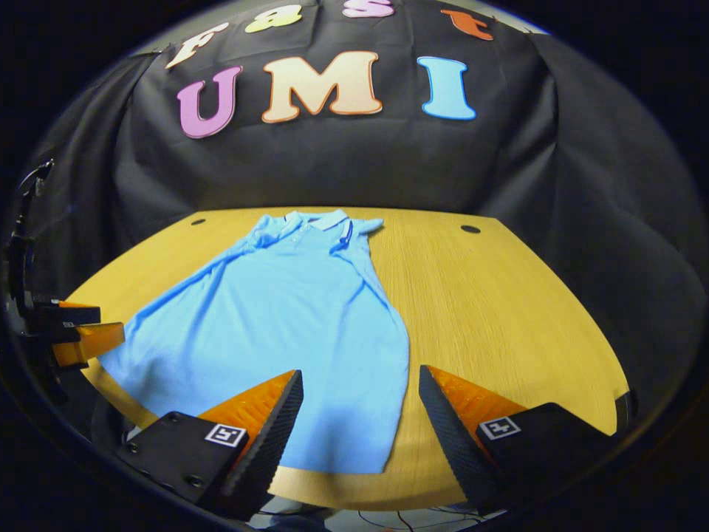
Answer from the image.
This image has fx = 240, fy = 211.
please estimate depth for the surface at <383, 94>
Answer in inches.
20.0 inches

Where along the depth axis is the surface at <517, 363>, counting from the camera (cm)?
20.2 centimeters

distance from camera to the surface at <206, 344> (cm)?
23.6 centimeters

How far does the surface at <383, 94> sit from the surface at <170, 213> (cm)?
87.6 centimeters

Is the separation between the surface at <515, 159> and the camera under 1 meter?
Yes

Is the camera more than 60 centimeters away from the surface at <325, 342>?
No

